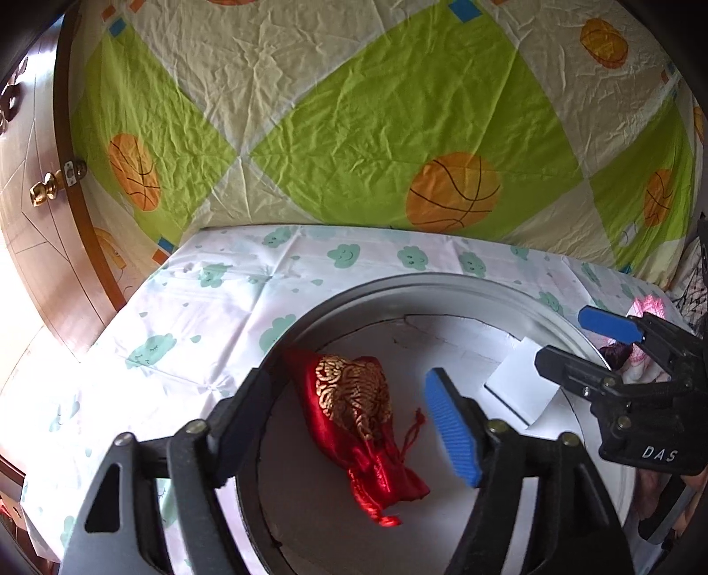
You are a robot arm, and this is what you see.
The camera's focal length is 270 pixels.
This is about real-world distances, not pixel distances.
(1) Let me check the distance from the spot at pixel (338, 488) to the spot at pixel (213, 435).
Solution: 0.114 metres
(2) the spot at pixel (338, 488) or the spot at pixel (284, 217) nearer to camera
Solution: The spot at pixel (338, 488)
(3) Q: distance between the spot at pixel (444, 228) and the spot at pixel (349, 151)?
Solution: 0.193 metres
(4) In this picture, how far from the camera is the spot at pixel (515, 238)?
Solution: 0.409 metres
(5) what depth is the spot at pixel (213, 435) at
Solution: 0.067 metres
(6) Where along the depth axis is the spot at pixel (444, 228), counting from the camera?
Solution: 0.408 metres
